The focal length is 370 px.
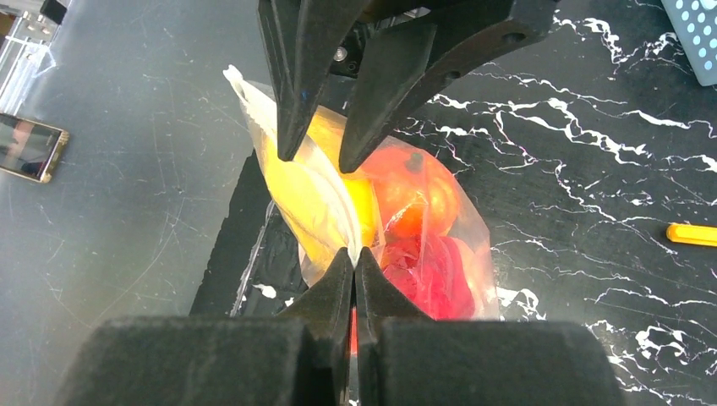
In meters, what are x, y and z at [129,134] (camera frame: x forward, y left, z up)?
(0.498, 0.315, 0.100)

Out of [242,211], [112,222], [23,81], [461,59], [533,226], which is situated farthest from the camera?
[23,81]

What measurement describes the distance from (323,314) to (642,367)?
40.3 centimetres

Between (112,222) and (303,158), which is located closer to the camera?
(303,158)

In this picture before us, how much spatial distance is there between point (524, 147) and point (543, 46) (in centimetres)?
12.7

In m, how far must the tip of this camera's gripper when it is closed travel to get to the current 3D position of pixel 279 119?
0.072

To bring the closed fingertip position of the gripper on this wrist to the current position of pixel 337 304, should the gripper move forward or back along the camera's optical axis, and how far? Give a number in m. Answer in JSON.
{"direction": "back", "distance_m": 0.061}

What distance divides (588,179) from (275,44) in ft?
1.177

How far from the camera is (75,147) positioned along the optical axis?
1.675 ft

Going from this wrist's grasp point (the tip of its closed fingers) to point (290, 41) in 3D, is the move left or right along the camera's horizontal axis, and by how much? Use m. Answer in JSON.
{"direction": "left", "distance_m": 0.027}

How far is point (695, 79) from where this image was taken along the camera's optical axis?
0.386m

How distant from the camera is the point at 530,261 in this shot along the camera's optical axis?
380 mm

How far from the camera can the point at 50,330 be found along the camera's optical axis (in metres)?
0.461

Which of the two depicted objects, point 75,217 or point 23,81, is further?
point 23,81

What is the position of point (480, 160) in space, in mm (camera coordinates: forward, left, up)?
(409, -136, 52)

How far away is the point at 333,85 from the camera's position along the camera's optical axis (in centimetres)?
46.3

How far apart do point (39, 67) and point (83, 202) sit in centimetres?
24.3

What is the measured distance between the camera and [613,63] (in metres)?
0.404

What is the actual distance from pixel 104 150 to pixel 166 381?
0.584 meters

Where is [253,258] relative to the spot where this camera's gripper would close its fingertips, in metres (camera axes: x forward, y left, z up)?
(0.283, 0.123, -0.042)

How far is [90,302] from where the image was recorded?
459mm

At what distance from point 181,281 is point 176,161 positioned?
0.510 ft

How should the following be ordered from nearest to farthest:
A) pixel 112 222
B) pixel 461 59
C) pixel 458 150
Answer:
pixel 461 59
pixel 458 150
pixel 112 222

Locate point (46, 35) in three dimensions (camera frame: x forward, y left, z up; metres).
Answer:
(0.559, 0.482, 0.264)

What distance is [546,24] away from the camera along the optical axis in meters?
0.125

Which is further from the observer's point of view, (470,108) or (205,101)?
(205,101)

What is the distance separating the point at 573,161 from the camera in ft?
1.284
